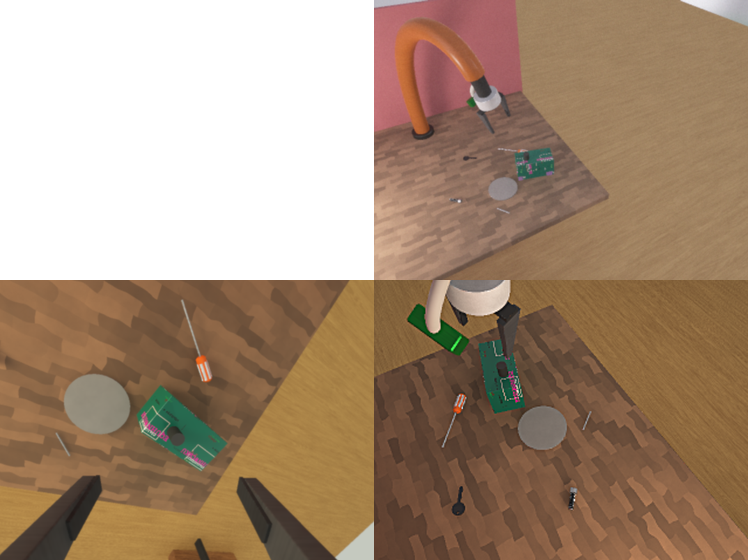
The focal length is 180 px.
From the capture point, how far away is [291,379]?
149.1 cm

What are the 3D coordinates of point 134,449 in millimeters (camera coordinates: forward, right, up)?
(351, -109, -62)

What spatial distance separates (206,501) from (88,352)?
5.597 ft

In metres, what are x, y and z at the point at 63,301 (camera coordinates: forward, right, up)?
(0.243, -0.167, 0.155)

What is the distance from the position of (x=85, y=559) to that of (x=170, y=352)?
2.003 m

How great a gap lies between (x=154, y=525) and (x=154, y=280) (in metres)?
1.787

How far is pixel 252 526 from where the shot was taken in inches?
82.60

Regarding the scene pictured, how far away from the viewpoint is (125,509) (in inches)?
55.43

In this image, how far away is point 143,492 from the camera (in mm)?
396

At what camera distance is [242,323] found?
33.9 cm

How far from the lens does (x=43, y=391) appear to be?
26.5 cm

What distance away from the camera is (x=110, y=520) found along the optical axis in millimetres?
1396

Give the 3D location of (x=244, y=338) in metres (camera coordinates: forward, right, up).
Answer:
(0.350, 0.099, 0.140)

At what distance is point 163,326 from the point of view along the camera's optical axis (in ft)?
0.972

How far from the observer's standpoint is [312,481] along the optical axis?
211.4 cm
